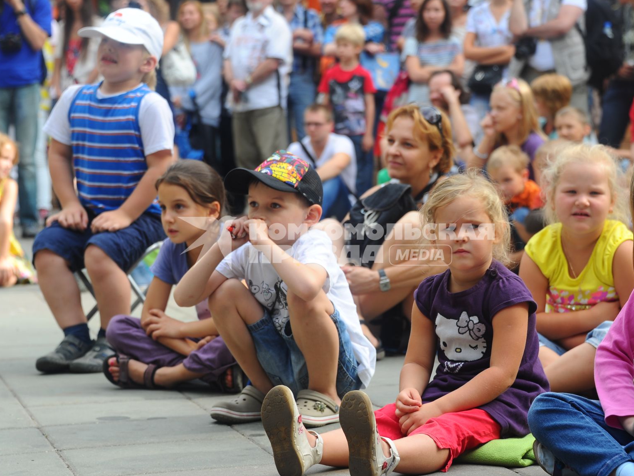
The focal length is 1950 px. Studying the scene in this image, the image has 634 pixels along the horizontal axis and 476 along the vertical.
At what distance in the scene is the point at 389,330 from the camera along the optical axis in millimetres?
10113

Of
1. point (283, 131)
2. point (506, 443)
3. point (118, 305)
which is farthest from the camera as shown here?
point (283, 131)

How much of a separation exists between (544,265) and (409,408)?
2.08m

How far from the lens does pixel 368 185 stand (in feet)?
58.7

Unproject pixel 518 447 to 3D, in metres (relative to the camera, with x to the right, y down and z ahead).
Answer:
(0.63, 0.65, 6.08)

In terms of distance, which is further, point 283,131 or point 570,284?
point 283,131

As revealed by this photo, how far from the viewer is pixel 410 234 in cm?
948

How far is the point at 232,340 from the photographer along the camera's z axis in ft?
24.2

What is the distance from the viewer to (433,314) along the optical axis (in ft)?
21.0

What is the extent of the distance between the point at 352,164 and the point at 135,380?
23.0 ft

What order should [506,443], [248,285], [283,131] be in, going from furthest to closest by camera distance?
[283,131], [248,285], [506,443]

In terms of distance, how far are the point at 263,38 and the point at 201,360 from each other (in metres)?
9.88

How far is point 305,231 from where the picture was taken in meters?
7.32

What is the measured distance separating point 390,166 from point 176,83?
32.4 ft

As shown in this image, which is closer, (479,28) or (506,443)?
(506,443)

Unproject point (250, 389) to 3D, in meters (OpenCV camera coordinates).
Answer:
(-0.26, 0.59, 7.56)

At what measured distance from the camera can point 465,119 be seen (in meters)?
15.3

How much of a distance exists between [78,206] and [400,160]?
5.39 ft

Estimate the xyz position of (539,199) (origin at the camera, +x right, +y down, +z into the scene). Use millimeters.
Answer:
(1323, -231, 11583)

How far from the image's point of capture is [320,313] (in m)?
6.91

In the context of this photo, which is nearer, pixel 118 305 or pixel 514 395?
pixel 514 395

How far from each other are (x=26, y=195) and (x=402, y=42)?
12.3ft

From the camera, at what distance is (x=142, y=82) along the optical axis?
34.1 feet
